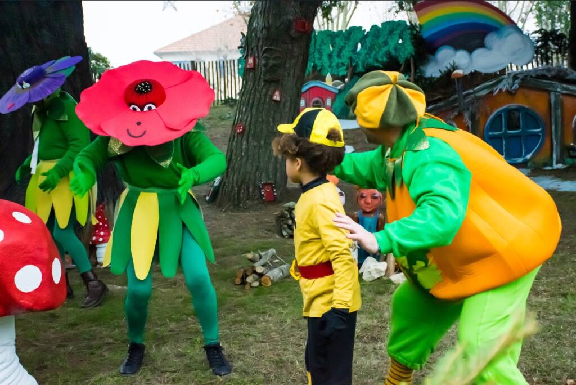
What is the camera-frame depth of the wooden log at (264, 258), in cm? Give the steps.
Opposite edges: (273, 248), (257, 266)
Actual span across the line of sight: about 20.7 cm
Span in the image = sqrt((273 - 257)^2 + (266 - 248)^2) = 24 px
Focal length: about 630 px
Depth = focal length * actual span / span in the image = 630 * 20.7 / 24 = 543.4 cm
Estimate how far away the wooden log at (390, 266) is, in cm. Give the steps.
Opposite edges: (390, 253), (389, 277)
Actual span across the line of sight: about 18.6 cm
Span in the image = sqrt((390 - 389)^2 + (277 - 253)^2) = 24 px
Depth = focal length * actual span / span in the image = 630 * 18.6 / 24 = 488.2 cm
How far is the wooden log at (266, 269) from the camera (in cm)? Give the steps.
Opposite edges: (254, 270), (276, 266)
Actual span across the line of sight: about 17.9 cm
Span in the image = sqrt((276 - 254)^2 + (270 - 266)^2) = 22 px
Depth = focal length * actual span / span in the image = 630 * 17.9 / 22 = 512.6 cm
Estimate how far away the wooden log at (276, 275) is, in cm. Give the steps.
Opposite edges: (260, 283), (289, 267)
Actual span across the line of sight: about 26.7 cm
Span in the image = sqrt((289 - 260)^2 + (283 - 267)^2) = 33 px
Depth = focal length * actual span / span in the image = 630 * 26.7 / 33 = 509.7 cm
